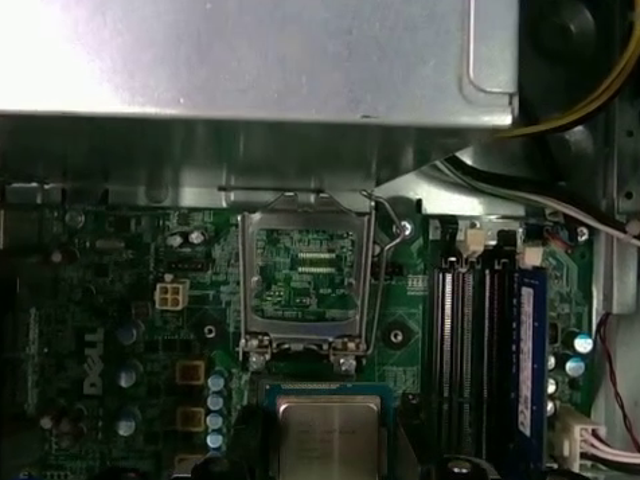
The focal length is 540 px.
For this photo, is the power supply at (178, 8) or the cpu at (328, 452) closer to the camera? power supply
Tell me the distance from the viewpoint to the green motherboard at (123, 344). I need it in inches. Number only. 8.4
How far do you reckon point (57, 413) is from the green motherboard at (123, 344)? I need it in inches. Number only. 1.5
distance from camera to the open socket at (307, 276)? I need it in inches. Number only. 8.5
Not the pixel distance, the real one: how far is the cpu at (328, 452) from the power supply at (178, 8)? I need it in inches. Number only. 4.9
